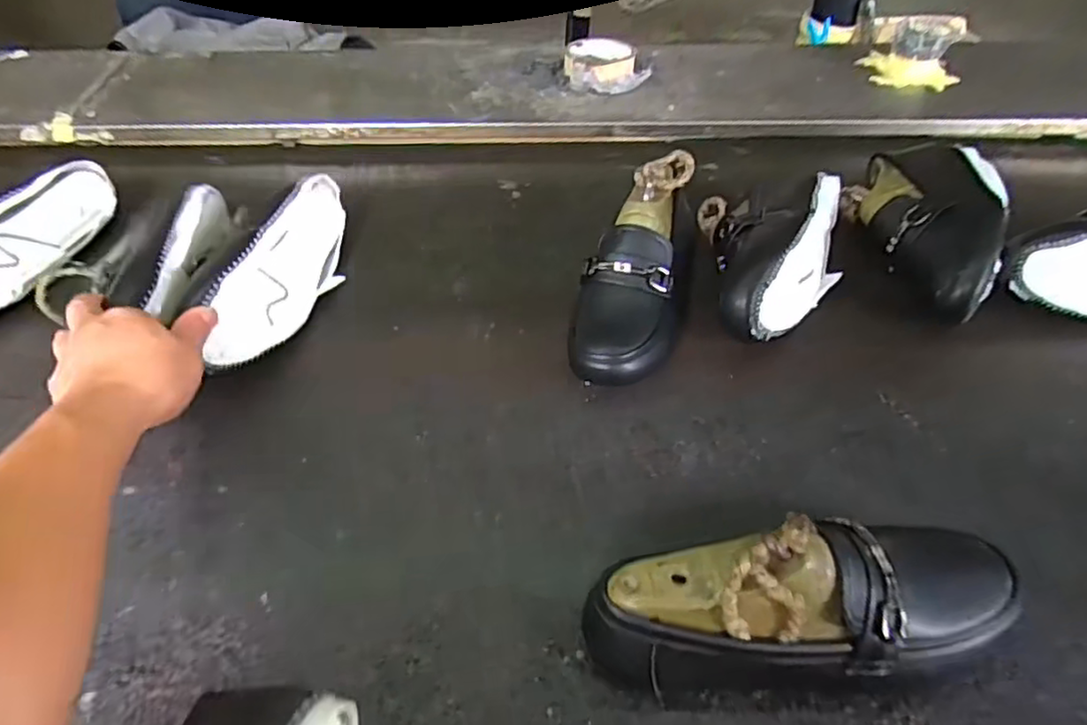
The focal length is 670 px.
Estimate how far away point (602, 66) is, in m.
0.792
